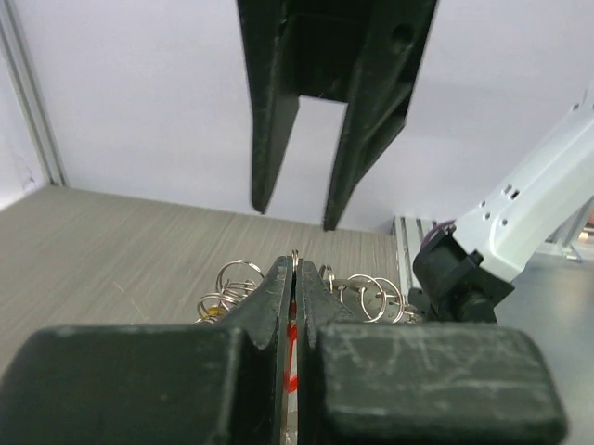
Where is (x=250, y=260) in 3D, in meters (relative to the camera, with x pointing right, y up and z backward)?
(-0.074, -0.056, -0.570)

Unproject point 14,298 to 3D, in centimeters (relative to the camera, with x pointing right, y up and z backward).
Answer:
(-37.2, -9.7, -47.3)

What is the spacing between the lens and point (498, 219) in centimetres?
33.0

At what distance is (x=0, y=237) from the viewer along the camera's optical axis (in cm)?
58.0

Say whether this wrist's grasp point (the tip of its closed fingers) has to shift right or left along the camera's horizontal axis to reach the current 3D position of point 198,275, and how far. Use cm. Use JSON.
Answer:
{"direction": "left", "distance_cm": 14.2}

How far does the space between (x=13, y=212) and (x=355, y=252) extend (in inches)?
23.94

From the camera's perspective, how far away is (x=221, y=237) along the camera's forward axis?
61.7 centimetres

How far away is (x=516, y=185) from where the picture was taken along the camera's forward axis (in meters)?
0.329

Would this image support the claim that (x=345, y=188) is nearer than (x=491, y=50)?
Yes

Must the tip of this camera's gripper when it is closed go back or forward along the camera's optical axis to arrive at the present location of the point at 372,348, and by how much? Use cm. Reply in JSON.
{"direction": "back", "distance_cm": 11.6}

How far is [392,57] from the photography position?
135mm

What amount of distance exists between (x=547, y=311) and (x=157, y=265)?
56.5cm

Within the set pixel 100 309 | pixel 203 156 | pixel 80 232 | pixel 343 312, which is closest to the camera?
pixel 343 312

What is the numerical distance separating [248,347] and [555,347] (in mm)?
541

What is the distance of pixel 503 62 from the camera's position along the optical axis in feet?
1.793

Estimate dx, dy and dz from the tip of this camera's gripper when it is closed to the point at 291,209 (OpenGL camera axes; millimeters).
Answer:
(-8, 45, -577)

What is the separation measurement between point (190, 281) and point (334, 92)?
0.400 metres

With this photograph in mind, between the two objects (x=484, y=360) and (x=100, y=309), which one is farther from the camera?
(x=100, y=309)

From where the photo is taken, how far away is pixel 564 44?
1.719 ft

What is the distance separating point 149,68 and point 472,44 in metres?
0.533

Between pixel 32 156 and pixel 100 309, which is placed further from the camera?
pixel 32 156

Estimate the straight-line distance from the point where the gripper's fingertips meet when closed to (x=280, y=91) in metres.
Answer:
0.074

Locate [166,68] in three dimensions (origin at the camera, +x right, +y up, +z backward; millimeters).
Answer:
(-229, 273, -632)

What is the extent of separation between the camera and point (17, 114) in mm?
689

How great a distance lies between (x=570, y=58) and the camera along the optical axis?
0.531m

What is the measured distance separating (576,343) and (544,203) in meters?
0.262

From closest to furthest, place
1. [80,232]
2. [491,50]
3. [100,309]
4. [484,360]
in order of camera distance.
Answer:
[484,360] < [100,309] < [491,50] < [80,232]
